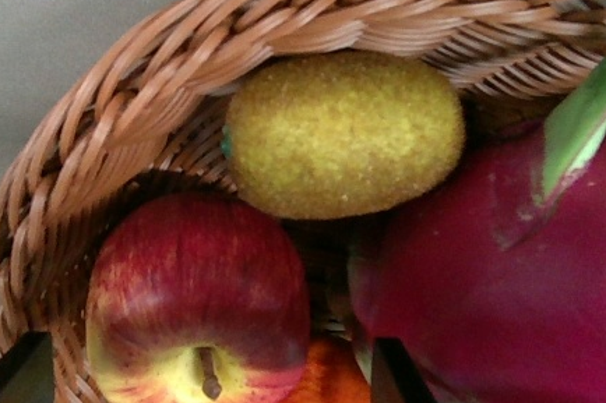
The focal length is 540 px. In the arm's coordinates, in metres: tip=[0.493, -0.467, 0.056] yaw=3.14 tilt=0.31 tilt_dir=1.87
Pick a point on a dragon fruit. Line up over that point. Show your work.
Dragon fruit: at (535, 290)
Going straight down, the gripper lands at: (213, 367)
Gap right in the image ~ 0.076 m
Gap up in the image ~ 0.043 m
Image right, in the arm's axes = (cos(yaw), sin(yaw)) = (cos(3.14), sin(3.14)) = (-1.000, 0.002)
Image up, in the arm's axes = (-sin(yaw), cos(yaw)) = (-0.002, -1.000)
Move = gap right * image right + gap up * image up = 0.076 * (-1.000, 0.002) + 0.043 * (-0.002, -1.000) = (-0.076, -0.043) m
New position = tip + move = (0.493, -0.467) + (-0.076, -0.043) = (0.417, -0.510) m
Distance to move = sqrt((-0.076)**2 + (-0.043)**2) = 0.087 m
Lined up already (within 0.02 m)? 0.087 >= 0.02, so no
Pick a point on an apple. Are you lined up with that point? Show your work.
Apple: at (198, 311)
Going straight down, the gripper lands at: (213, 367)
Gap right in the image ~ -0.003 m
Gap up in the image ~ 0.029 m
Image right, in the arm's axes = (cos(yaw), sin(yaw)) = (cos(3.14), sin(3.14)) = (-1.000, 0.002)
Image up, in the arm's axes = (-sin(yaw), cos(yaw)) = (-0.002, -1.000)
Move = gap right * image right + gap up * image up = -0.003 * (-1.000, 0.002) + 0.029 * (-0.002, -1.000) = (0.003, -0.029) m
New position = tip + move = (0.493, -0.467) + (0.003, -0.029) = (0.496, -0.496) m
Distance to move = sqrt(0.003**2 + (-0.029)**2) = 0.029 m
Lined up (within 0.02 m)? 0.029 >= 0.02, so no
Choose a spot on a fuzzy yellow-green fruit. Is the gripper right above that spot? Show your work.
Fuzzy yellow-green fruit: at (342, 133)
Going straight down, the gripper lands at: (213, 367)
Gap right in the image ~ 0.035 m
Gap up in the image ~ 0.076 m
Image right, in the arm's axes = (cos(yaw), sin(yaw)) = (cos(3.14), sin(3.14)) = (-1.000, 0.002)
Image up, in the arm's axes = (-sin(yaw), cos(yaw)) = (-0.002, -1.000)
Move = gap right * image right + gap up * image up = 0.035 * (-1.000, 0.002) + 0.076 * (-0.002, -1.000) = (-0.035, -0.076) m
New position = tip + move = (0.493, -0.467) + (-0.035, -0.076) = (0.458, -0.543) m
Distance to move = sqrt((-0.035)**2 + (-0.076)**2) = 0.084 m
Lined up (within 0.02 m)? 0.084 >= 0.02, so no
